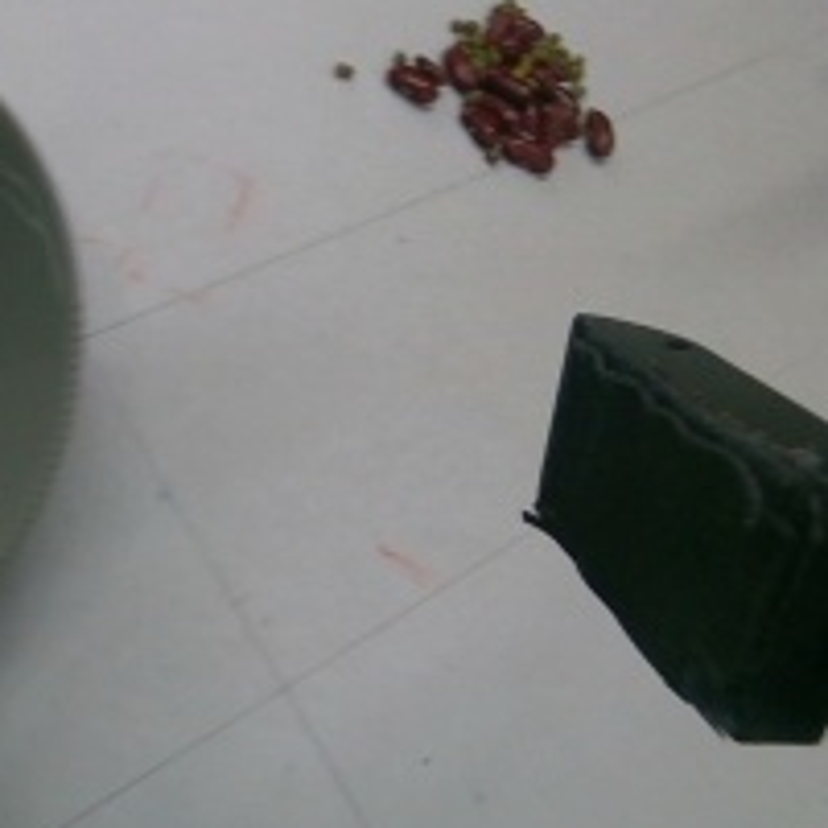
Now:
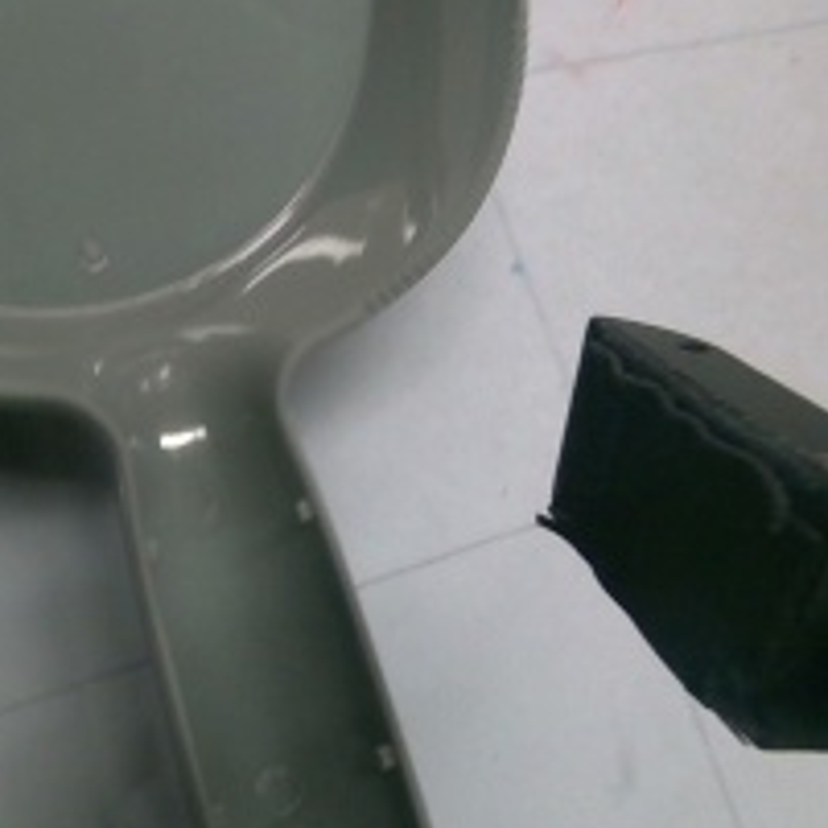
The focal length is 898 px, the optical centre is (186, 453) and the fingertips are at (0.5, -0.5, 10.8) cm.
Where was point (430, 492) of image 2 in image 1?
[105, 729]
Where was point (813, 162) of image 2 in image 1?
[432, 326]
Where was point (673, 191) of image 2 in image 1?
[303, 386]
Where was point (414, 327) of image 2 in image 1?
[64, 577]
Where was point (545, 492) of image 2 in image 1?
[217, 702]
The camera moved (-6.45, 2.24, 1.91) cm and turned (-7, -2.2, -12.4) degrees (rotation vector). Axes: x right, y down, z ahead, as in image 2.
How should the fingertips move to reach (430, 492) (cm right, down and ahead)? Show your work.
Same point in image 1: (105, 729)
Lens distortion: small
Without the rotation = (105, 729) rotated by (7, 2.2, 12.4) degrees = (97, 594)
Shift in x = 97 − 430 = -333 px
Pixels from centre = 97 − 186 = -89 px
Depth = (focal length × move right − pixels from centre × move ahead) / shift = (898 × (-6.45) − (-89) × 1.91) / (-333) = (-5792.1 − (-169.99)) / (-333) = -5622.11 / (-333) = 16.9 cm
Right of the camera = (x − centre x) × depth / focal length = (430 − 186) × 16.9 / 898 = 4.6 cm
Down from the camera = (y − centre y) × depth / focal length = (492 − 453) × 16.9 / 898 = 0.7 cm
Offset = (right, down, depth) − fingertips = (4.6, 0.7, 16.9) − (0.5, -0.5, 10.8) = (4.1, 1.2, 6.1) cm
Is that point where the fingertips would close? no
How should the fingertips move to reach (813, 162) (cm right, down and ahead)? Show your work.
Same point in image 1: (432, 326)
Lens distortion: small
Without the rotation = (432, 326) rotated by (7, 2.2, 12.4) degrees = (509, 272)
Shift in x = 509 − 813 = -304 px
Pixels from centre = 509 − 186 = 323 px
Depth = (focal length × move right − pixels from centre × move ahead) / shift = (898 × (-6.45) − 323 × 1.91) / (-304) = (-5792.1 − 616.93) / (-304) = -6409.03 / (-304) = 21.1 cm
Right of the camera ≈ 14.9 cm
Down from the camera ≈ -6.9 cm
Offset = (right, down, depth) − fingertips = (14.9, -6.9, 21.1) − (0.5, -0.5, 10.8) = (14.4, -6.4, 10.3) cm
Is that point where the fingertips would close? no
